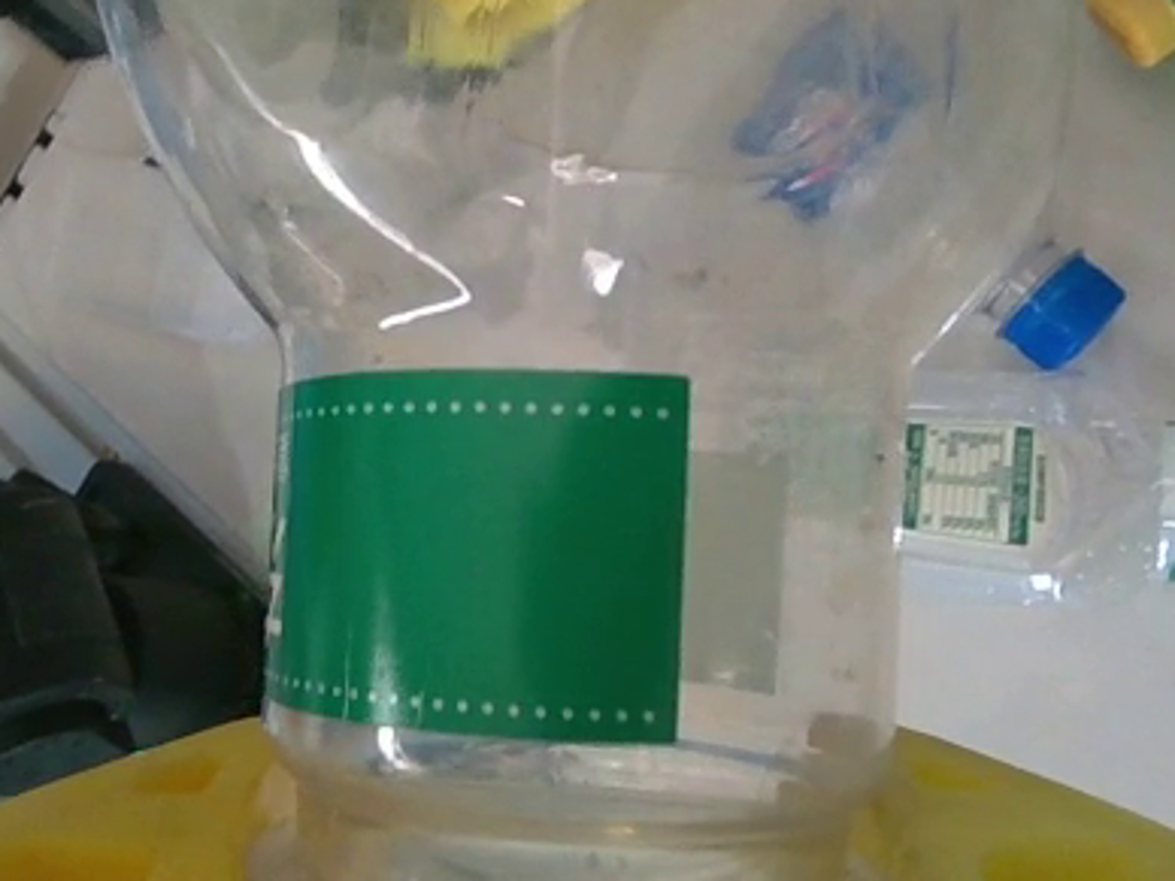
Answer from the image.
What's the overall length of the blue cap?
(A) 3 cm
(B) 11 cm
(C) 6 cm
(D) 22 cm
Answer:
A
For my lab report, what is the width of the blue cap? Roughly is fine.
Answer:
2 cm.
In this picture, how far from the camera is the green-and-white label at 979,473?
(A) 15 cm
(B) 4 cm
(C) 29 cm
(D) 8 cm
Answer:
C
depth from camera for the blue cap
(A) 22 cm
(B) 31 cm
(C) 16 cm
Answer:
B
